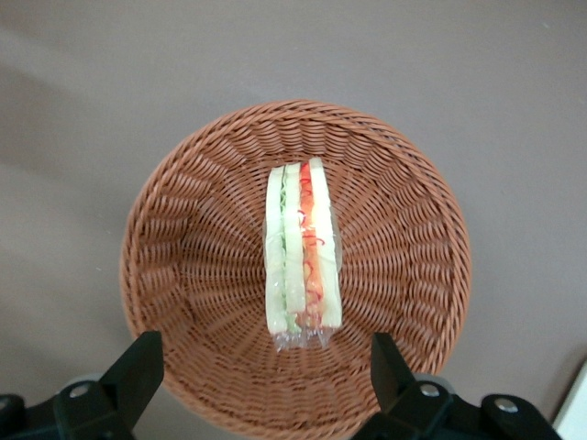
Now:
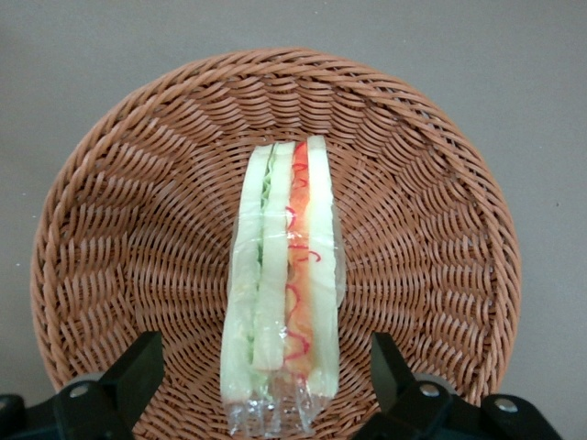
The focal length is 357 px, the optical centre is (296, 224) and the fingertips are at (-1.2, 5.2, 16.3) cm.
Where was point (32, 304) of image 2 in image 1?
[121, 291]
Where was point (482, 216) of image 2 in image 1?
[438, 207]
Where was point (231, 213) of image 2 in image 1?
[257, 218]
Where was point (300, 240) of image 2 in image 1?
[310, 232]
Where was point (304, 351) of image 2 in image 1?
[318, 300]
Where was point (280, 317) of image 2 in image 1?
[301, 281]
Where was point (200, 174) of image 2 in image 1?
[231, 191]
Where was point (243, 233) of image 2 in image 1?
[271, 230]
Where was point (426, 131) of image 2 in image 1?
[392, 150]
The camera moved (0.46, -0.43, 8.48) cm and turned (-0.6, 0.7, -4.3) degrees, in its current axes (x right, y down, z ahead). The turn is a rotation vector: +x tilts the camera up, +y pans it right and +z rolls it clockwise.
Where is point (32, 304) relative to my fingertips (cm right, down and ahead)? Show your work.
Same point in image 1: (121, 291)
Lens distortion: small
With the camera's turn undone = (121, 291) rotated by (0.6, -0.7, 4.3) degrees = (111, 274)
Disparity in x = 111 - 32 = 79 px
Pixels from centre = 111 - 296 = -185 px
Depth = (focal length * move right - pixels from centre * move ahead) / disparity = (357 * 0.46 - (-185) * 8.48) / 79 = (164.22 - (-1568.8)) / 79 = 1733.02 / 79 = 21.9 cm
Right of the camera = (x - centre x) * depth / focal length = (32 - 296) * 21.9 / 357 = -16.2 cm
Down from the camera = (y - centre y) * depth / focal length = (304 - 224) * 21.9 / 357 = 4.9 cm
From the fingertips = (right, down, depth) - fingertips = (-16.2, 4.9, 21.9) - (-1.2, 5.2, 16.3) = (-15.0, -0.3, 5.6) cm
Between the fingers? no
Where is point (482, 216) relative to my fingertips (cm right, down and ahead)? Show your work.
Same point in image 1: (438, 207)
Lens distortion: small
With the camera's turn undone = (438, 207) rotated by (0.6, -0.7, 4.3) degrees = (434, 214)
Disparity in x = 434 - 482 = -48 px
Pixels from centre = 434 - 296 = 138 px
Depth = (focal length * move right - pixels from centre * move ahead) / disparity = (357 * 0.46 - 138 * 8.48) / (-48) = (164.22 - 1170.24) / (-48) = -1006.02 / (-48) = 21.0 cm
Right of the camera ≈ 11.1 cm
Down from the camera ≈ -0.5 cm
From the fingertips = (right, down, depth) - fingertips = (11.1, -0.5, 21.0) - (-1.2, 5.2, 16.3) = (12.3, -5.7, 4.7) cm
Between the fingers? no
